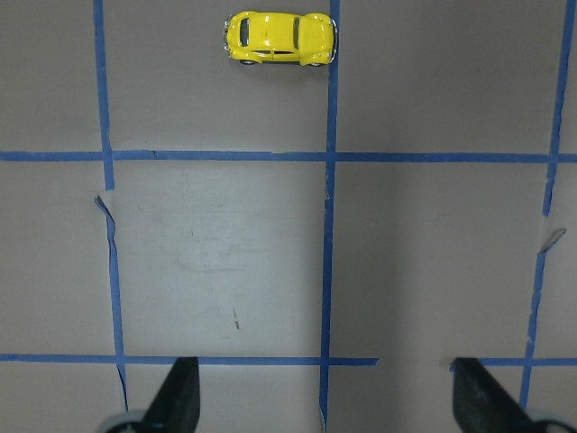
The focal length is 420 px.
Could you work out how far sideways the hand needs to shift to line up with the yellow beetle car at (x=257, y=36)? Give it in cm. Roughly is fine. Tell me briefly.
From here, 5 centimeters to the left.

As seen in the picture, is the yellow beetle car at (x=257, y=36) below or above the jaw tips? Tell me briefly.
The yellow beetle car at (x=257, y=36) appears above the jaw tips in the picture.

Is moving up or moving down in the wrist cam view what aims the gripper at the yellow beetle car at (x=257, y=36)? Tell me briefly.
Up.

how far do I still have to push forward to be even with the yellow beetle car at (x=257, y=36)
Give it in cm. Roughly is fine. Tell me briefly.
Estimated 26 centimeters.

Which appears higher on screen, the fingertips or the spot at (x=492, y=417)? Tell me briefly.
The fingertips are higher in the shot.

